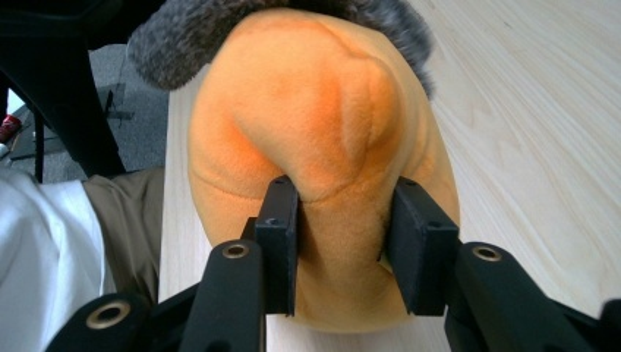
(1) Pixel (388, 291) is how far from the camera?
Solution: I'd say 9.6 centimetres.
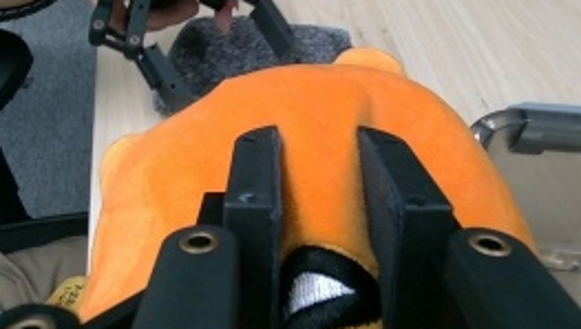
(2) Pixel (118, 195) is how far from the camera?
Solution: I'd say 12.2 centimetres.
